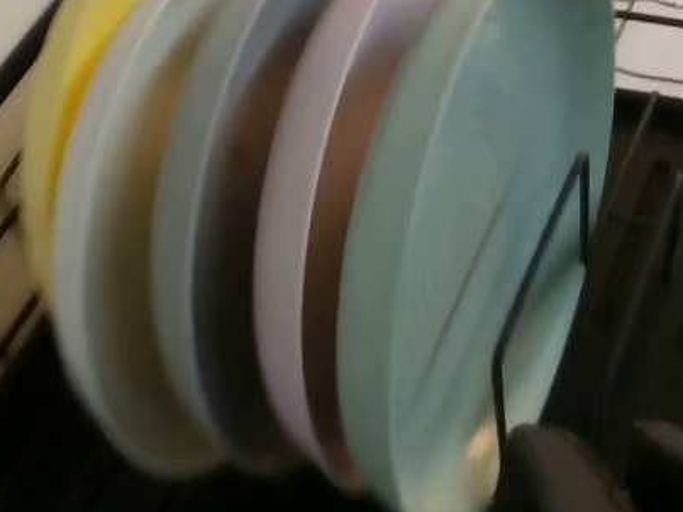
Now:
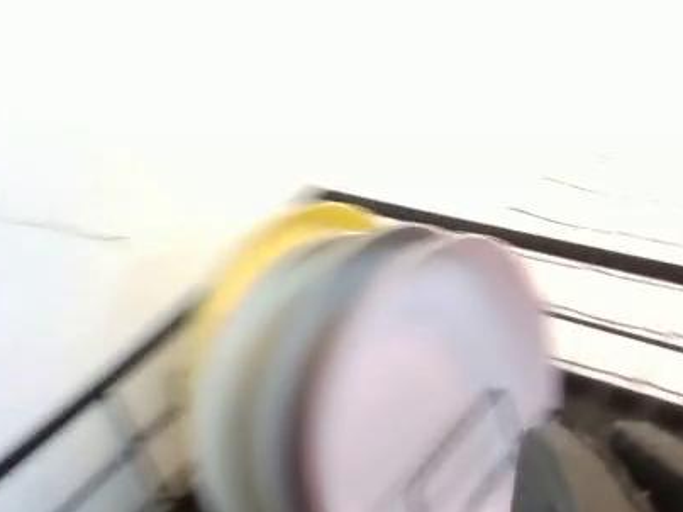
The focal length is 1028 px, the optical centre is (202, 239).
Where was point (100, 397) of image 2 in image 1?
out of view
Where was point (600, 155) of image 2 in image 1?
out of view
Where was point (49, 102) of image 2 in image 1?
out of view
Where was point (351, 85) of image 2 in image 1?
out of view
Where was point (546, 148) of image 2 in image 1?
out of view
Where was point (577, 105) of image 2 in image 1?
out of view
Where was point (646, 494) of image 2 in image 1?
on the gripper
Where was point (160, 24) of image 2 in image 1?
out of view
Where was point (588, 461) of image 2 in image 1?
on the gripper
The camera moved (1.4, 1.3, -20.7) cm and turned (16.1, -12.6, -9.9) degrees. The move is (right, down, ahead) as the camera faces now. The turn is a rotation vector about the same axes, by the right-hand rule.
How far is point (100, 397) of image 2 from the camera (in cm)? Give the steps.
Match in image 1: out of view, so can't triangulate
Depth ≈ 62.2 cm
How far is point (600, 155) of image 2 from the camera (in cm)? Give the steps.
Match in image 1: out of view, so can't triangulate
Depth ≈ 90.6 cm
